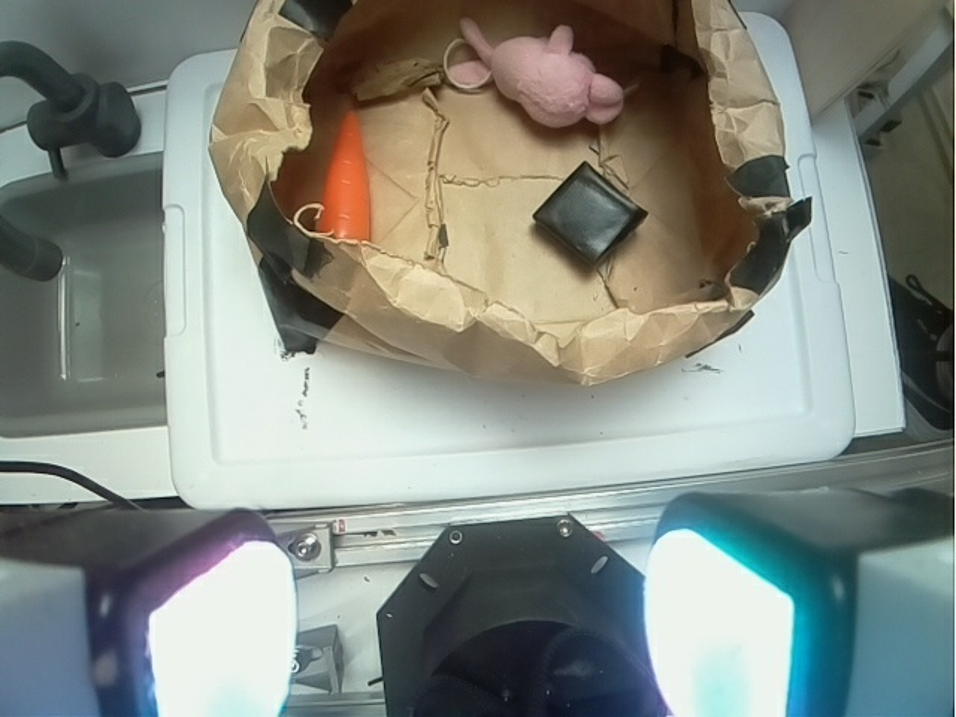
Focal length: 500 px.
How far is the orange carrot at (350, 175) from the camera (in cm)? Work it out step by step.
Actual span ≈ 2.4 cm
Edges: (326, 175), (368, 175)
Apparent span = 368 − 326 = 42 px
Distance = focal length × actual span ÷ apparent span = 500 × 2.4 ÷ 42 = 28.6 cm
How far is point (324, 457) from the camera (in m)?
0.29
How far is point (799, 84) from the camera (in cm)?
30.1
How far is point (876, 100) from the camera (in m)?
0.30
